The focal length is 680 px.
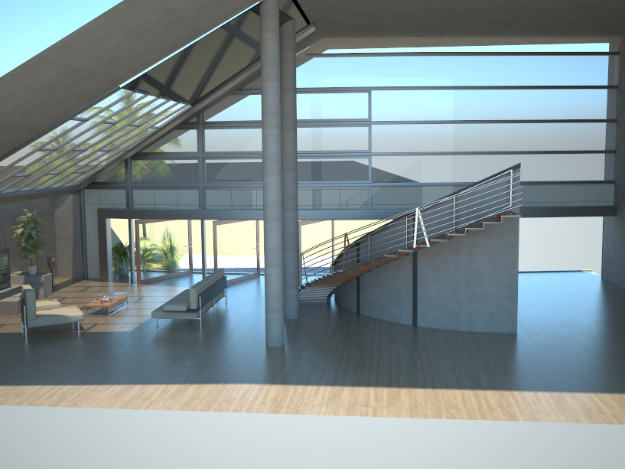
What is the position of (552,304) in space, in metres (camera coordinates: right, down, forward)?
(6.13, 1.78, 17.31)

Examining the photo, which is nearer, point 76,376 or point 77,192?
point 76,376

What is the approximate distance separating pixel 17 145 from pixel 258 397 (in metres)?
7.35

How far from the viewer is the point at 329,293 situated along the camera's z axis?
57.8 ft

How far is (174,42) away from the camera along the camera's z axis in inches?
501

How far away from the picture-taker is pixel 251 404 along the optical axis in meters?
10.6

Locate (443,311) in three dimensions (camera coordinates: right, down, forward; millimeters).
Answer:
(2868, 1692, 14882)

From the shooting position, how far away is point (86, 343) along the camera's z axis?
14.2 m

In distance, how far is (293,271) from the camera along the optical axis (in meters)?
16.0

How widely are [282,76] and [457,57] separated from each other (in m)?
6.30

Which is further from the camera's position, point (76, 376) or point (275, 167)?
point (275, 167)

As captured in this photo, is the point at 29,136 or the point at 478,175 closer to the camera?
the point at 29,136

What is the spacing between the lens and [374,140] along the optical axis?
19.4 meters

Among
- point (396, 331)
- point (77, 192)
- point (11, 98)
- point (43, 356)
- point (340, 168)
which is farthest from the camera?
point (77, 192)

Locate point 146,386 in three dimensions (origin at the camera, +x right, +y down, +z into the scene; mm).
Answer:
(-2794, 2562, 11493)

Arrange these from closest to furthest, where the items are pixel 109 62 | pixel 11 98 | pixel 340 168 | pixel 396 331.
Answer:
pixel 11 98, pixel 109 62, pixel 396 331, pixel 340 168

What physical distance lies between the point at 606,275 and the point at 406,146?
7.42 meters

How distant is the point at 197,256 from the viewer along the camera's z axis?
2612 centimetres

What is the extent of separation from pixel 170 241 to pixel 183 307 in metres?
6.72

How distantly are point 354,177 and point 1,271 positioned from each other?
994 cm

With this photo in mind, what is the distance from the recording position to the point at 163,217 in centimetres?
2029

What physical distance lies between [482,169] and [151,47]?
1088 centimetres

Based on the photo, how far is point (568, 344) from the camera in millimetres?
13662
